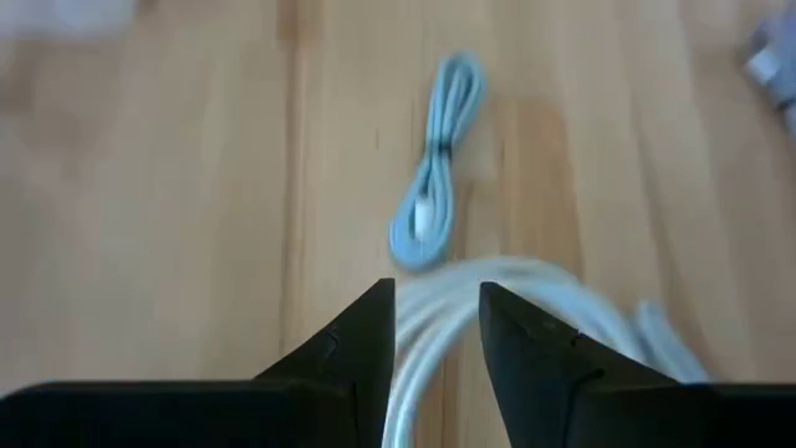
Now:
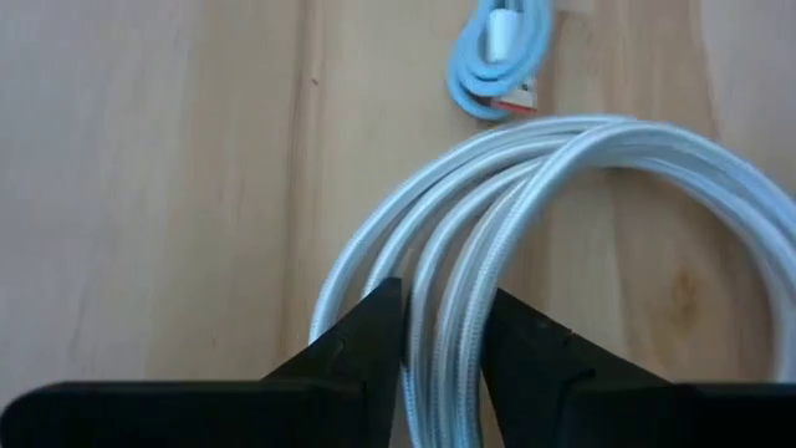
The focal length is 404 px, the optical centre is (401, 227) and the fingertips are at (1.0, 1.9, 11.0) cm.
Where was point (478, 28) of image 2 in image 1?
[407, 210]
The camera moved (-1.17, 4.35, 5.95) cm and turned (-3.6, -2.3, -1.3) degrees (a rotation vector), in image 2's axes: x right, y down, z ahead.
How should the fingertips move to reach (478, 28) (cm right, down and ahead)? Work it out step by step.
Match in image 1: (407, 210)
Lens distortion: small
Corrected for the turn = (407, 210) rotated by (3.6, 2.3, 1.3) degrees = (424, 185)
Parallax in y = 185 − 28 = 157 px
Pixels from centre = 185 − 227 = -42 px
Depth = (focal length × move down − pixels from centre × move ahead) / parallax = (404 × 4.35 − (-42) × 5.95) / 157 = (1757.4 − (-249.9)) / 157 = 2007.3 / 157 = 12.8 cm
Right of the camera = (x − centre x) × depth / focal length = (478 − 401) × 12.8 / 404 = 2.4 cm
Down from the camera = (y − centre y) × depth / focal length = (28 − 227) × 12.8 / 404 = -6.3 cm
Offset = (right, down, depth) − fingertips = (2.4, -6.3, 12.8) − (1.0, 1.9, 11.0) = (1.4, -8.2, 1.8) cm
Between the fingers? no
